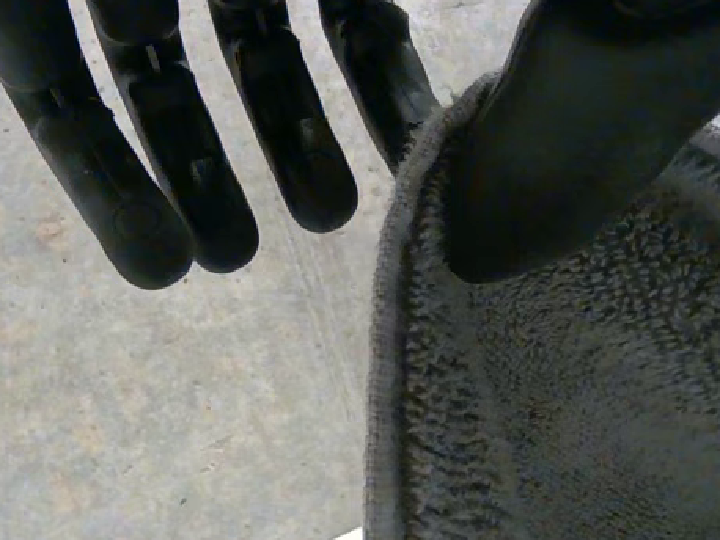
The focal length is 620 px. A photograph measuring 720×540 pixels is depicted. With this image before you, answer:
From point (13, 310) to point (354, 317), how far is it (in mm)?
357

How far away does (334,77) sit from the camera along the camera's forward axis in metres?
0.746

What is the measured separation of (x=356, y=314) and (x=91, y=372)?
11.42 inches

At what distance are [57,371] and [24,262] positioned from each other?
11.4cm

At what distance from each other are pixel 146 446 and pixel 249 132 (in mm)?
359

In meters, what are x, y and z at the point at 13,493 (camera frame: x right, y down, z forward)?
(-0.332, 0.215, 0.567)

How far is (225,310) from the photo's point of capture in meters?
0.662

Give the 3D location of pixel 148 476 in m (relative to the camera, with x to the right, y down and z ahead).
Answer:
(-0.214, 0.209, 0.610)

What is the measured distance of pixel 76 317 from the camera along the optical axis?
0.609 metres

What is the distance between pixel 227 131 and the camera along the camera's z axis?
2.268 ft

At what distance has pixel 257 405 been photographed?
2.158 feet

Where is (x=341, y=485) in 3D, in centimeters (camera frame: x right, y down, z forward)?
(-2.0, 23.8, 67.7)

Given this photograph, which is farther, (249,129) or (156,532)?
(249,129)

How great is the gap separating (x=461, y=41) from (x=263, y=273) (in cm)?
41.0

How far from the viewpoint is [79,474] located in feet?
1.931

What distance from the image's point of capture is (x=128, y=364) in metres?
0.619

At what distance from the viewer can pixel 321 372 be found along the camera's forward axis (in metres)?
0.687

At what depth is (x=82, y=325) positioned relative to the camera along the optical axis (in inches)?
24.00

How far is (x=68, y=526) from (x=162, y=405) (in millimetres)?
143

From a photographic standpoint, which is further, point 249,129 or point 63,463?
point 249,129
